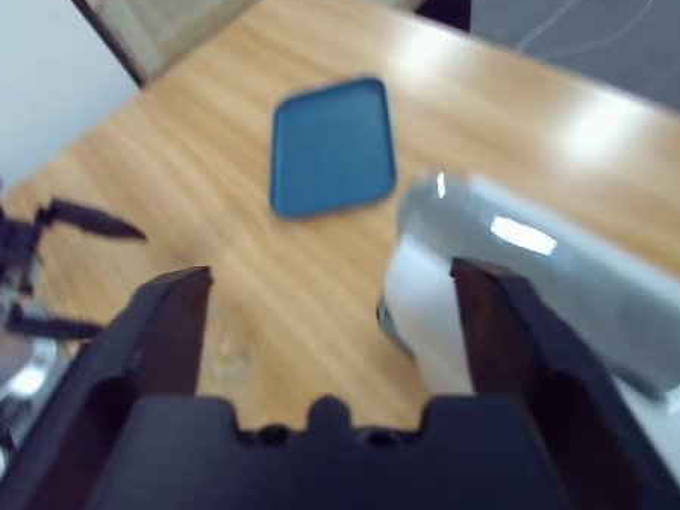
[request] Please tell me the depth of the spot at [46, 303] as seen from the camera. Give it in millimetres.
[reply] 613 mm
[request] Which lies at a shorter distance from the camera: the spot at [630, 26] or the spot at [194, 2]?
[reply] the spot at [194, 2]
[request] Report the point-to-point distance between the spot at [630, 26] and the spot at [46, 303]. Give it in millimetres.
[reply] 1956 mm
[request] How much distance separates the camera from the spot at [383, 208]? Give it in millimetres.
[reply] 553 mm
